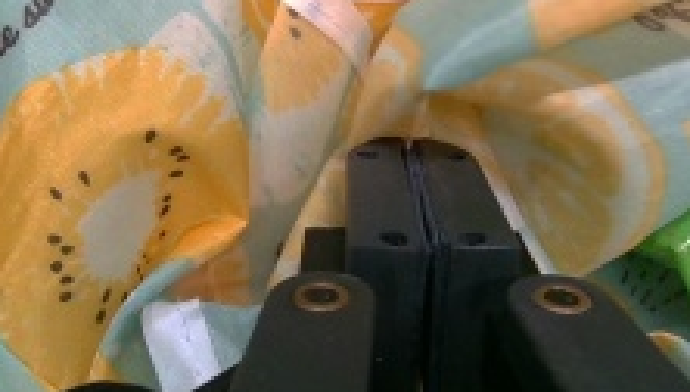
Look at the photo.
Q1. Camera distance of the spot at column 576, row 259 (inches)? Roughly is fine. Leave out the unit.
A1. 3

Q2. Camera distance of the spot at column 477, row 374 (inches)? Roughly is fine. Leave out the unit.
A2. 3

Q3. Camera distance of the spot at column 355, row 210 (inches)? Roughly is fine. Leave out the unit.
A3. 3

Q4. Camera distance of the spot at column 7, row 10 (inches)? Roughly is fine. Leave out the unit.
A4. 4

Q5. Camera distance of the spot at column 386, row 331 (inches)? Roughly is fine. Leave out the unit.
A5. 3

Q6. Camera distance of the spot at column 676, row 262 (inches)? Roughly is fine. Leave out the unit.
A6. 4

